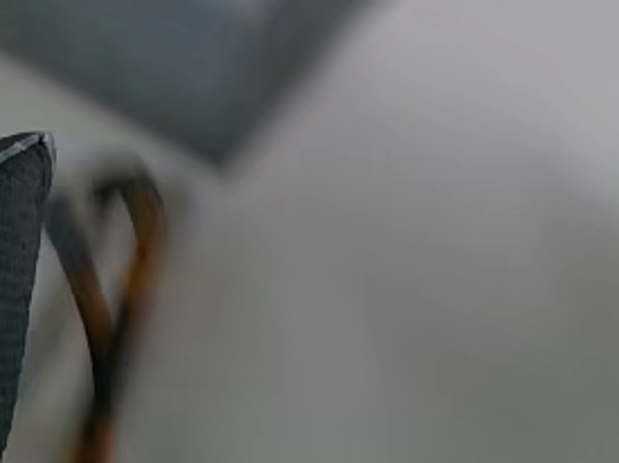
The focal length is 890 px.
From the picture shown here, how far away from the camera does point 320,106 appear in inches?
7.09

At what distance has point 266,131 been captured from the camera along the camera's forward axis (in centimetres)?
17.6

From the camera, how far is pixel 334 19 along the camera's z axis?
19.2 centimetres

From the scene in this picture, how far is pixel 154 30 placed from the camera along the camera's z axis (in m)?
0.16

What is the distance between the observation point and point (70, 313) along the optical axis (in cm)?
14.7

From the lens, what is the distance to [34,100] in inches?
6.93

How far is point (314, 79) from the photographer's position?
18.4 centimetres

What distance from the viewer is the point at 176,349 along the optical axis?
0.14 meters
